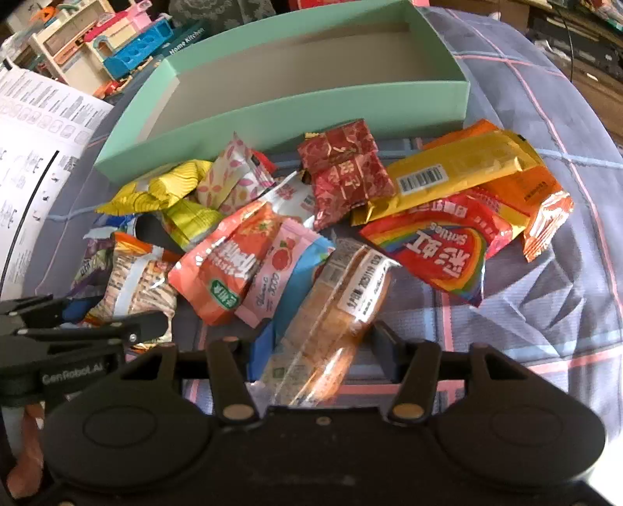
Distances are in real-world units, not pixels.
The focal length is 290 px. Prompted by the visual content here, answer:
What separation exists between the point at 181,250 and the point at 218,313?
81 millimetres

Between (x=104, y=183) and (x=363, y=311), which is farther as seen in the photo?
(x=104, y=183)

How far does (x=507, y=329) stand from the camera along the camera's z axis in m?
0.144

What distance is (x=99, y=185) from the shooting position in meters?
0.314

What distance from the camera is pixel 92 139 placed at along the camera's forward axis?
401 mm

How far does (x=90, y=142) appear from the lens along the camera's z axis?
39.7 cm

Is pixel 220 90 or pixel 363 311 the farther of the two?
pixel 220 90

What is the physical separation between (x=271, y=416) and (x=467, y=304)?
0.469ft

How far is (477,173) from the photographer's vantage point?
150 mm

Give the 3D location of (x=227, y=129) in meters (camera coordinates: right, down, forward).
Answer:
(-0.079, -0.107, 0.217)

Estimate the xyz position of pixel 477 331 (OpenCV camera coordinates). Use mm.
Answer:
(92, 44, 150)

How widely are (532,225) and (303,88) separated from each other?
258 millimetres

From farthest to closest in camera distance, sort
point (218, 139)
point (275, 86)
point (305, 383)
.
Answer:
point (275, 86) → point (218, 139) → point (305, 383)

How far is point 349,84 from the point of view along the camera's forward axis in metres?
0.264

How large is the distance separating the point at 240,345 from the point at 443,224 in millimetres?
132

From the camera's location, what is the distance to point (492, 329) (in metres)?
0.147

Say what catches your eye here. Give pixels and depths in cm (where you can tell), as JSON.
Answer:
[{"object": "clear-wrapped bread roll", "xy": [335, 311]}, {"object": "pink packet", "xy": [277, 273], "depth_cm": 17.1}, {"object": "green badge", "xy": [225, 294], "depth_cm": 17.9}, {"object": "dark red foil packet", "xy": [347, 171], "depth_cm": 18.0}, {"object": "red rainbow candy bag", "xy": [444, 245], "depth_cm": 15.8}, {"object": "barcode", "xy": [421, 180], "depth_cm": 16.5}]

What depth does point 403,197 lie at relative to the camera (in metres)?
0.166
